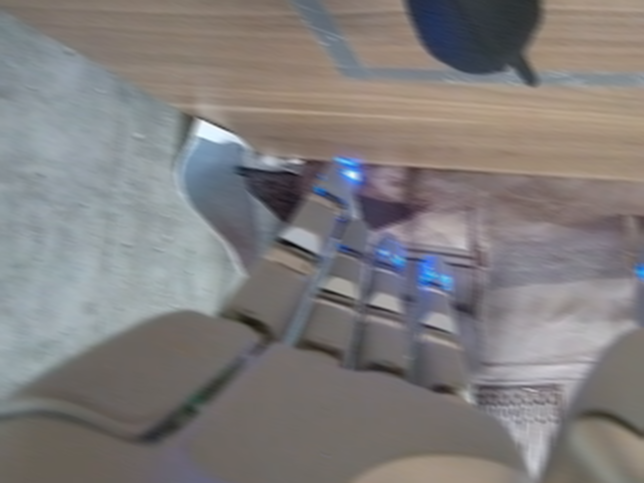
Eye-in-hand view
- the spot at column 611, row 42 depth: 21.3 cm
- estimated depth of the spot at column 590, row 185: 45.8 cm
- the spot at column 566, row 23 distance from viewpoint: 20.8 cm
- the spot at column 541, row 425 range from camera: 41.1 cm
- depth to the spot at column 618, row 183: 44.3 cm
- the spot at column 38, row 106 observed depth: 39.5 cm
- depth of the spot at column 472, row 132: 38.8 cm
